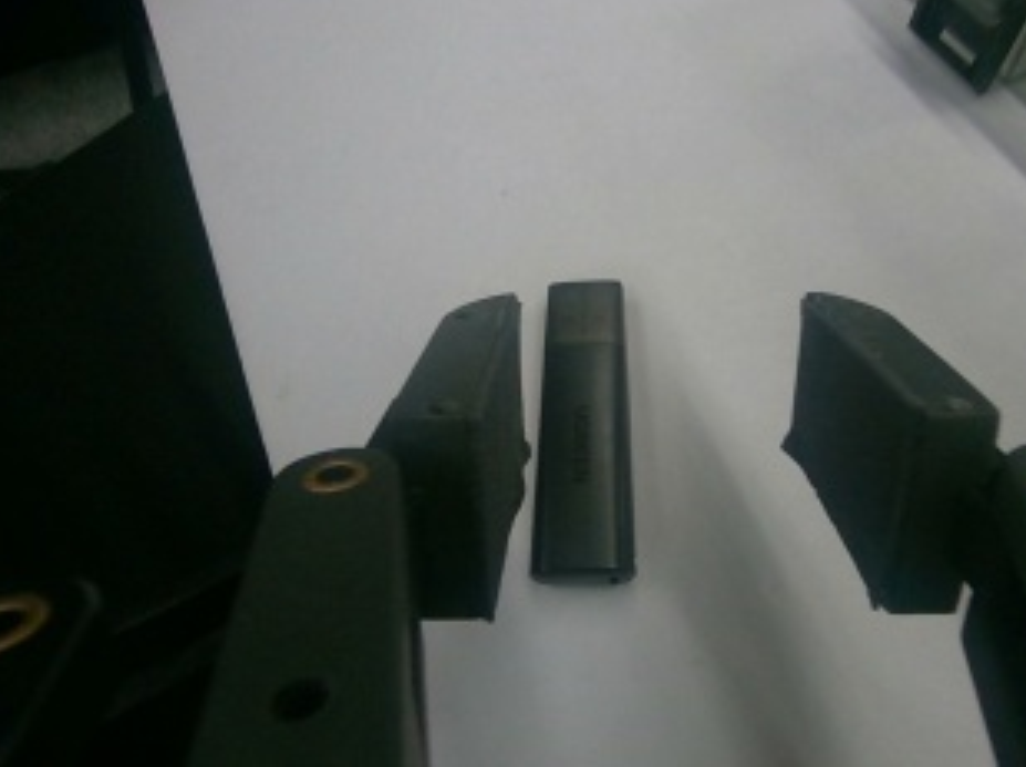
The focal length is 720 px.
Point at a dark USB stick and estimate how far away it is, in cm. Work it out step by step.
Location: (582, 526)
Edges: (539, 433), (629, 433)
Size in pixels = 629 - 539 = 90 px
True size ~ 1.7 cm
Depth = focal length * true size / size in pixels = 720 * 1.7 / 90 = 13.6 cm
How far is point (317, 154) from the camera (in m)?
0.18
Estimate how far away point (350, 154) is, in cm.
18.4
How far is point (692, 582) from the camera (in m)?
0.13
